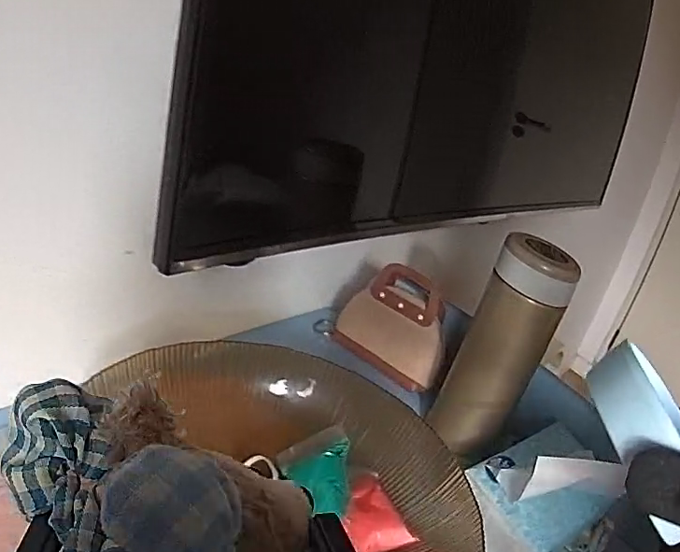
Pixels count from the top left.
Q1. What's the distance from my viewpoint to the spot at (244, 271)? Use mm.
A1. 537 millimeters.

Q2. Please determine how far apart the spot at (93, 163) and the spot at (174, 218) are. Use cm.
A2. 10.3 centimeters.

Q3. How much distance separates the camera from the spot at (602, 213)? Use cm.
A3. 167.6 centimeters.

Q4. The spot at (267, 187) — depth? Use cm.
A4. 35.5 centimeters.

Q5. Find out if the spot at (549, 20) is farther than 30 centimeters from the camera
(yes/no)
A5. Yes.

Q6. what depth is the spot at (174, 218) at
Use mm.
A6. 311 millimeters.

